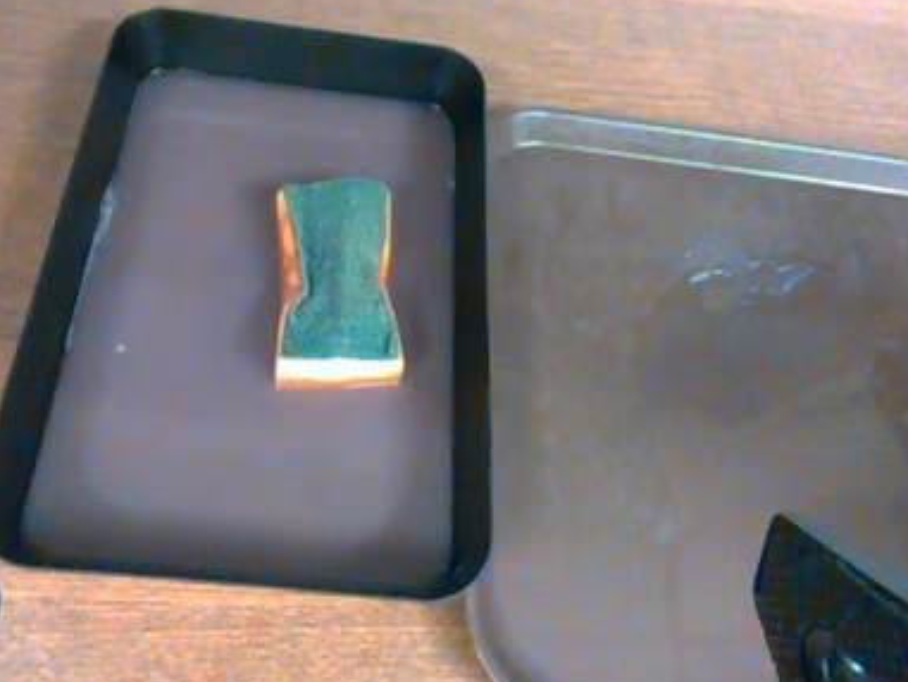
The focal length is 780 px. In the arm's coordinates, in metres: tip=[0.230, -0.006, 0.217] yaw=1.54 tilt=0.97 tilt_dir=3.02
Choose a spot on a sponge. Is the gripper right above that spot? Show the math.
Sponge: pixel (339, 330)
Going straight down, the gripper lands at: (297, 667)
Error right in the picture ≈ 0.009 m
Error up in the picture ≈ 0.127 m
Picture right, in the arm's axes = (cos(yaw), sin(yaw)) = (cos(1.54), sin(1.54)) = (0.031, 1.000)
Picture up, in the arm's axes = (-sin(yaw), cos(yaw)) = (-1.000, 0.031)
Move = error right × picture right + error up × picture up = 0.009 × (0.031, 1.000) + 0.127 × (-1.000, 0.031) = (-0.127, 0.013) m
New position = tip + move = (0.230, -0.006) + (-0.127, 0.013) = (0.103, 0.007) m
Distance to move = √((-0.127)² + 0.013²) = 0.128 m
Lined up (within 0.02 m)? 0.128 ≥ 0.02, so no
